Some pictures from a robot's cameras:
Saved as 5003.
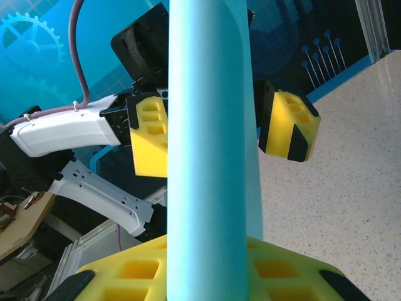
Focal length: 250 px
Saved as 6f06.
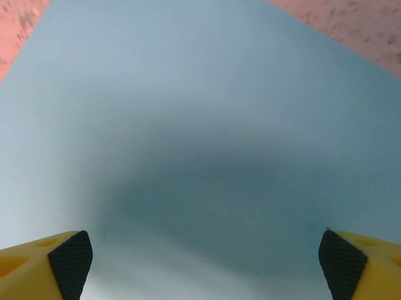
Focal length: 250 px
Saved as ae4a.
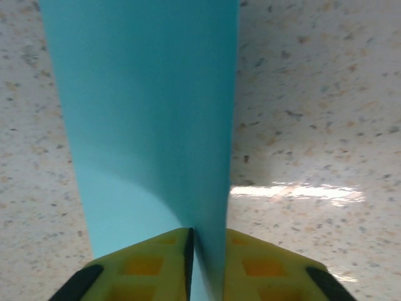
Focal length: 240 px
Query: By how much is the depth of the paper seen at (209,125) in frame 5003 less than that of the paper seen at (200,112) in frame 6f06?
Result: 2.0 inches
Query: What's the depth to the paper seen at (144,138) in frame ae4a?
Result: around 4.2 inches
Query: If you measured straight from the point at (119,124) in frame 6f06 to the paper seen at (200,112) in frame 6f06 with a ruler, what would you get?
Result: around 1.4 inches
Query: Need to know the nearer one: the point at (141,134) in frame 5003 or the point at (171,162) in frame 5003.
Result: the point at (171,162) in frame 5003
